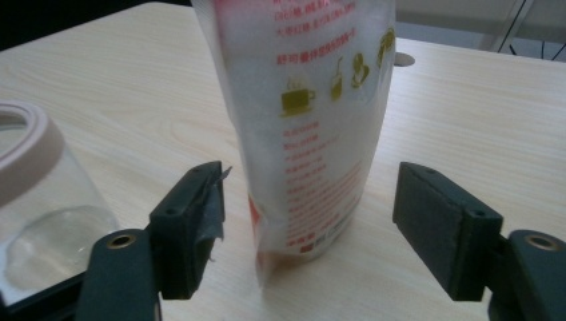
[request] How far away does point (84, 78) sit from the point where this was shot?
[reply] 37.0 cm
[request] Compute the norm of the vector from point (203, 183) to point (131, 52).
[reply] 42.5 cm
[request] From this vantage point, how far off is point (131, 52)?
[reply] 42.2 cm
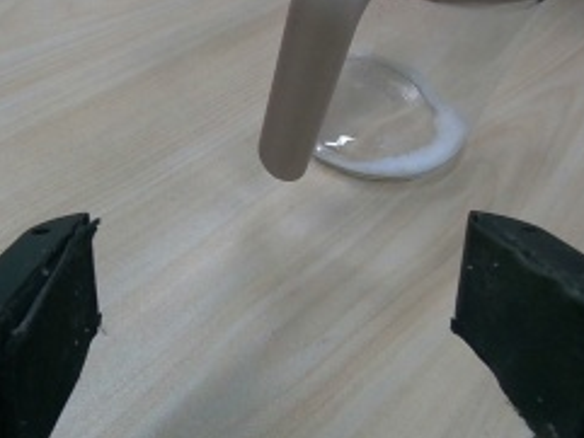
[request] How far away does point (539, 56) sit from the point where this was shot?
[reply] 27.2 cm
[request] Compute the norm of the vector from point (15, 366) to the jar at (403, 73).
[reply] 14.0 cm
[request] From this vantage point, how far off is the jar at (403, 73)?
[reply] 16.7 cm
